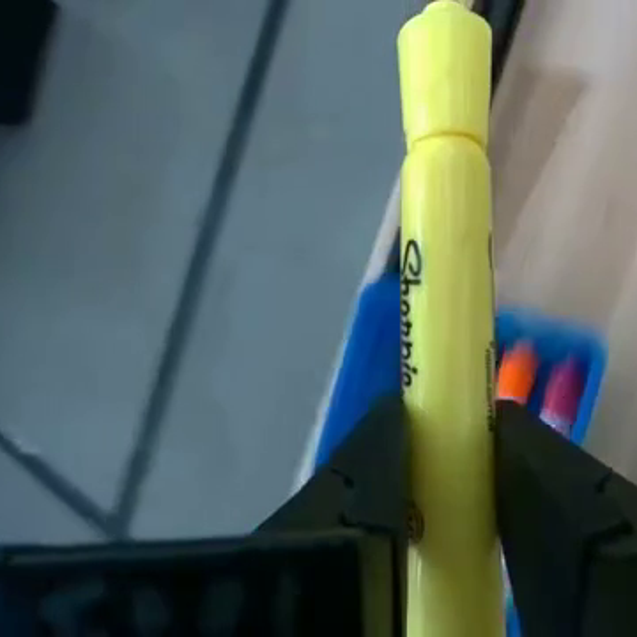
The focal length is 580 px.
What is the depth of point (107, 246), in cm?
172.3
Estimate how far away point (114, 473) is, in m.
1.632
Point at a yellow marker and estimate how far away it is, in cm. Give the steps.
Pixel: (446, 268)
Opposite edges: (400, 320), (492, 317)
Apparent size = √((492 - 400)² + (320 - 317)²) = 92 px
Real size ≈ 1.6 cm
Depth = focal length × real size / apparent size = 580 × 1.6 / 92 = 10.1 cm
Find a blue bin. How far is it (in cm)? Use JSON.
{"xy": [545, 337], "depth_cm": 25.1}
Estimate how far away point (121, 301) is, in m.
1.676
